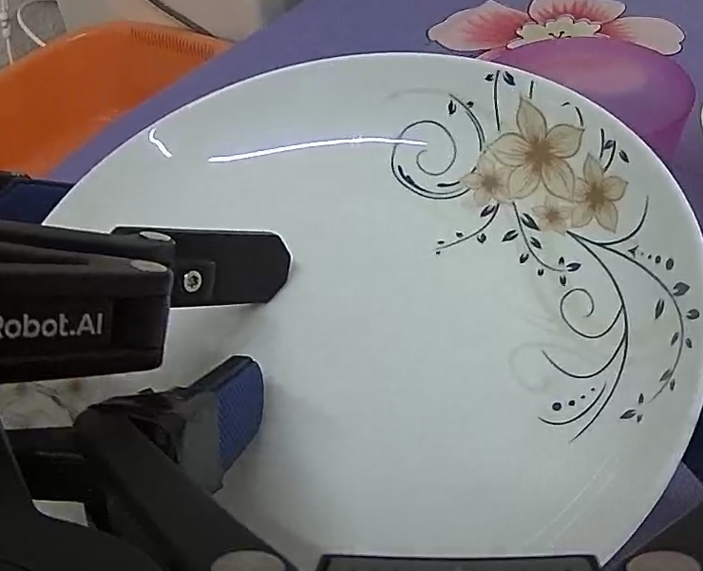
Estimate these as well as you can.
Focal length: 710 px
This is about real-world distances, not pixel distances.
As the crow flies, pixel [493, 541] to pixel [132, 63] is 76 centimetres.
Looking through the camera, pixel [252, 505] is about 14 centimetres away.
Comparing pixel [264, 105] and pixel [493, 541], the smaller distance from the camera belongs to pixel [493, 541].
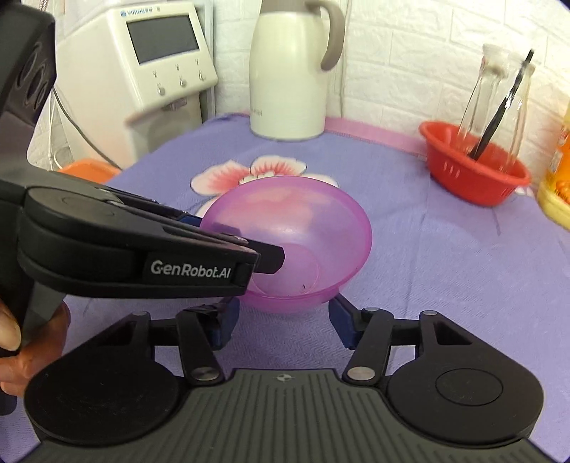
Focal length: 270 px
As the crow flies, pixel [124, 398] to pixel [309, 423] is 4 centimetres.
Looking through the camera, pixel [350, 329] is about 10 centimetres away.
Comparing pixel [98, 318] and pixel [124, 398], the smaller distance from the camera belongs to pixel [124, 398].
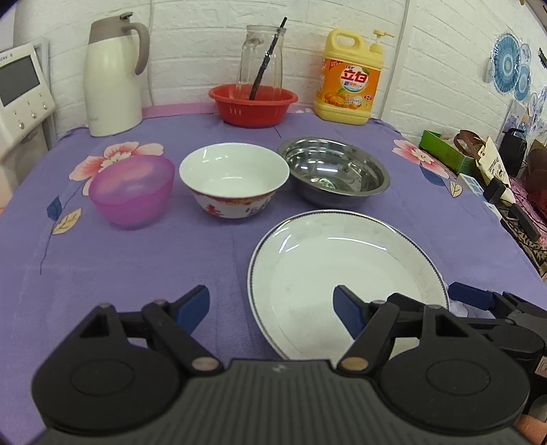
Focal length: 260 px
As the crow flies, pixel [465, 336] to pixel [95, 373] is 11 centimetres.
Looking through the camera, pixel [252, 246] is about 24 centimetres away.
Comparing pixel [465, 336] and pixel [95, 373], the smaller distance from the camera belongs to pixel [95, 373].
